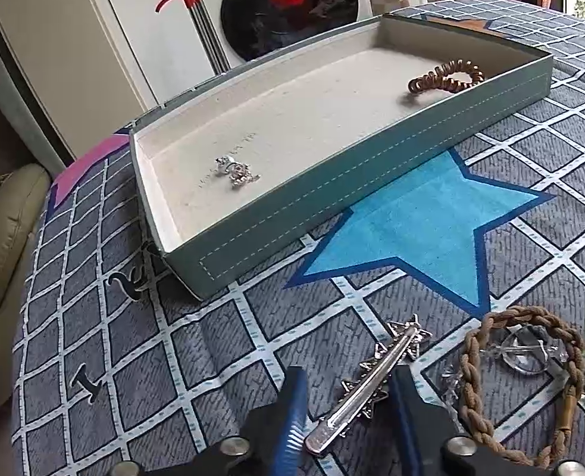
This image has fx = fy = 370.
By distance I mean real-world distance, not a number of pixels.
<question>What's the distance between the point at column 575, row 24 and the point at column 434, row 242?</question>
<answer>Somewhere around 48.6 cm.</answer>
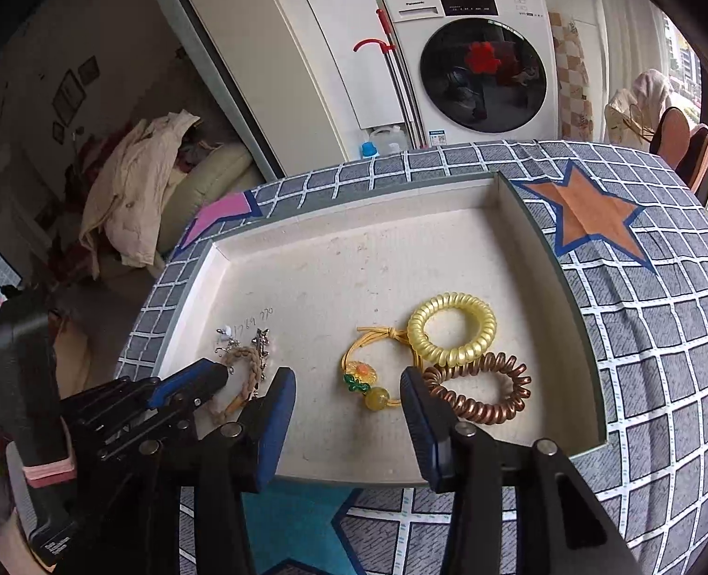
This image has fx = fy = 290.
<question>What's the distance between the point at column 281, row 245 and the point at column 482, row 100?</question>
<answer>Somewhere around 105.1 cm.</answer>
